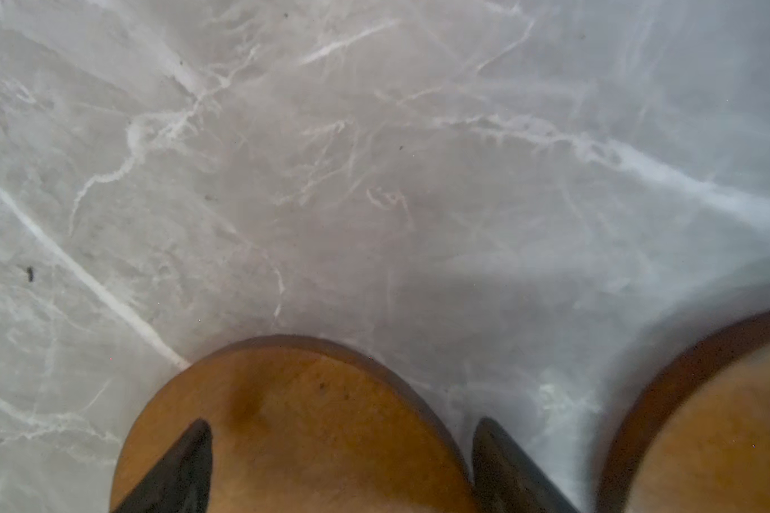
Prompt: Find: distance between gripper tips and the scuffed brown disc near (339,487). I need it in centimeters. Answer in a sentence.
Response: The straight-line distance between the gripper tips and the scuffed brown disc near (339,487) is 1.3 centimeters.

